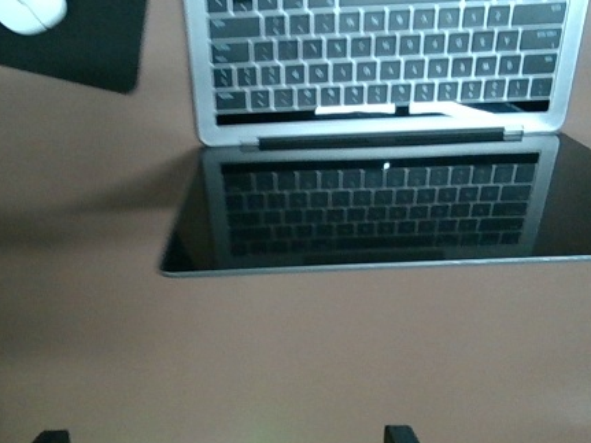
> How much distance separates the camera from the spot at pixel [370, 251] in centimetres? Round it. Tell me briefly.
28 cm from the camera.
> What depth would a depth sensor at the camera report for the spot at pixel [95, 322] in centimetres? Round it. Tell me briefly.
The camera is 52 cm from the spot at pixel [95, 322].
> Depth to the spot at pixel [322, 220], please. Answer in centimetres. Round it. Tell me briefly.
Roughly 32 cm.
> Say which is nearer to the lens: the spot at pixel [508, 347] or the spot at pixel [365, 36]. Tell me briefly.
It looks like the spot at pixel [365, 36] is nearer.
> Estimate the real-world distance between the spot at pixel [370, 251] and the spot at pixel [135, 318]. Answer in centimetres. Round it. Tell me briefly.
About 32 cm.
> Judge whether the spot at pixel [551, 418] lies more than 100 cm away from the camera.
no
